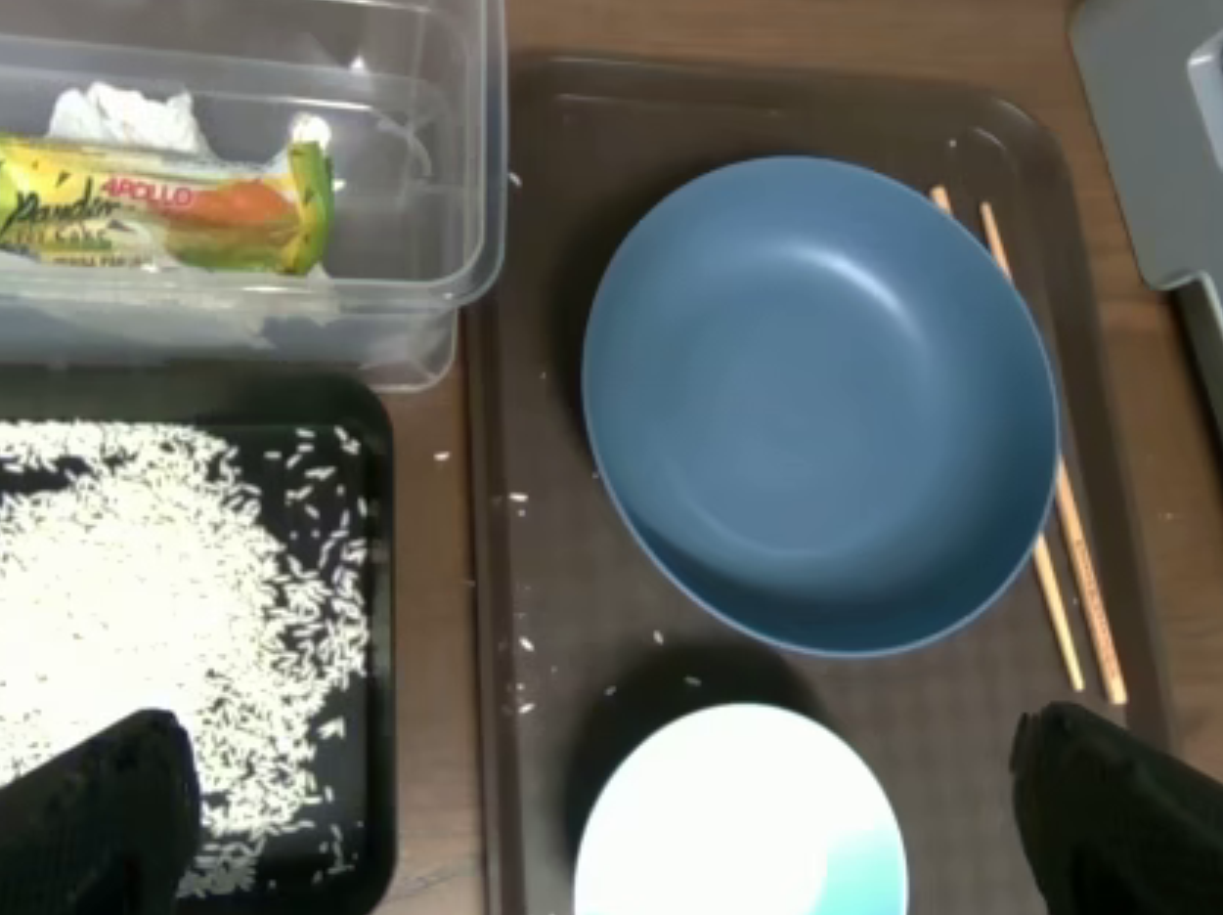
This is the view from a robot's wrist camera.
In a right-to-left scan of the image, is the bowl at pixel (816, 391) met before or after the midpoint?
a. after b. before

b. before

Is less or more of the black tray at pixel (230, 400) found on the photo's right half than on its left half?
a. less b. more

a. less

